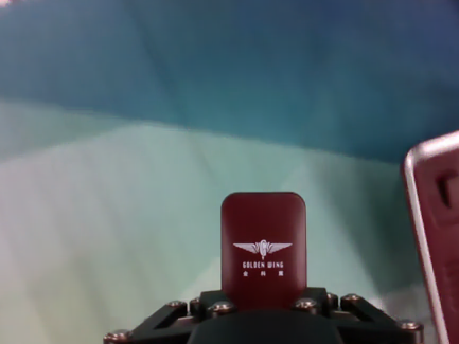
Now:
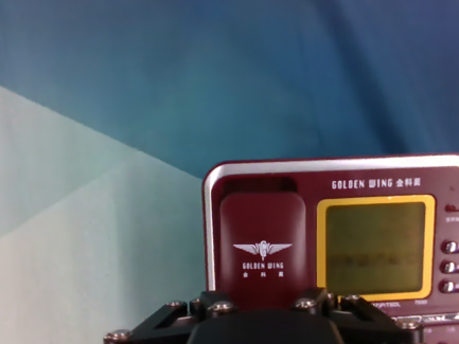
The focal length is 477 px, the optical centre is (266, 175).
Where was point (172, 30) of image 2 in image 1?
[279, 74]
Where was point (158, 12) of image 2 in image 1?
[266, 60]
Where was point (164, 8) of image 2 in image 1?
[271, 57]
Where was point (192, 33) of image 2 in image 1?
[296, 75]
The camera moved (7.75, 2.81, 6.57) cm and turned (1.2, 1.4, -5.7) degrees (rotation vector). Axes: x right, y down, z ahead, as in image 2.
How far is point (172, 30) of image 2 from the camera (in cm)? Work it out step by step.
Same point in image 1: (279, 74)
Lens distortion: small
Corrected for the turn = (279, 74) rotated by (-1.2, -1.4, 5.7) degrees = (277, 86)
Shift in x = 277 - 172 = 105 px
Pixels from centre = 277 - 266 = 11 px
Depth = (focal length * move right - pixels from centre * move ahead) / shift = (477 * 7.75 - 11 * 6.57) / 105 = (3696.75 - 72.27) / 105 = 3624.48 / 105 = 34.5 cm
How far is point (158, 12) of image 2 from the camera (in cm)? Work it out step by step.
Same point in image 1: (266, 60)
Lens distortion: small
Corrected for the turn = (266, 60) rotated by (-1.2, -1.4, 5.7) degrees = (265, 70)
Shift in x = 265 - 158 = 107 px
Pixels from centre = 265 - 266 = -1 px
Depth = (focal length * move right - pixels from centre * move ahead) / shift = (477 * 7.75 - (-1) * 6.57) / 107 = (3696.75 - (-6.57)) / 107 = 3703.32 / 107 = 34.6 cm
